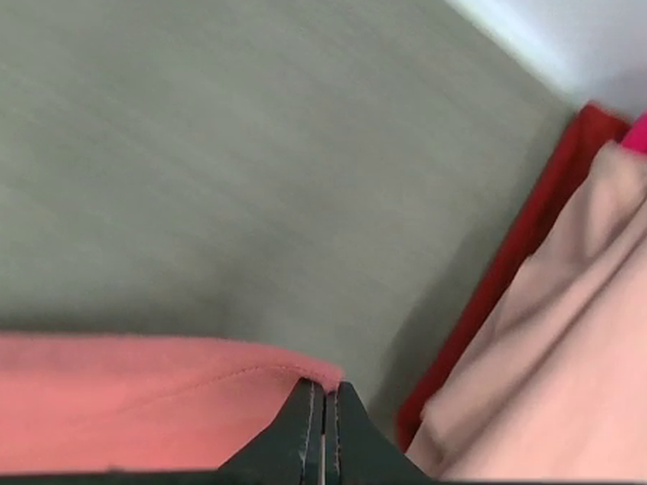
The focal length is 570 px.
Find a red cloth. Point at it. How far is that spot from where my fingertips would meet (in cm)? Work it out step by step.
Where the fingertips would meet: at (325, 394), depth ≈ 14.9 cm
Red cloth: at (595, 127), depth ≈ 29.6 cm
Ahead = object depth − fingertip depth = 29.6 − 14.9 = 14.7 cm
Right of the fingertips ≈ 14.0 cm
Down from the fingertips ≈ -12.3 cm
Straight-line distance = √(ahead² + right² + down²) = √(14.7² + 14.0² + (-12.3)²) = 23.7 cm
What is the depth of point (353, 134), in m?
0.276
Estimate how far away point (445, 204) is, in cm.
29.1
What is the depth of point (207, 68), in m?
0.255
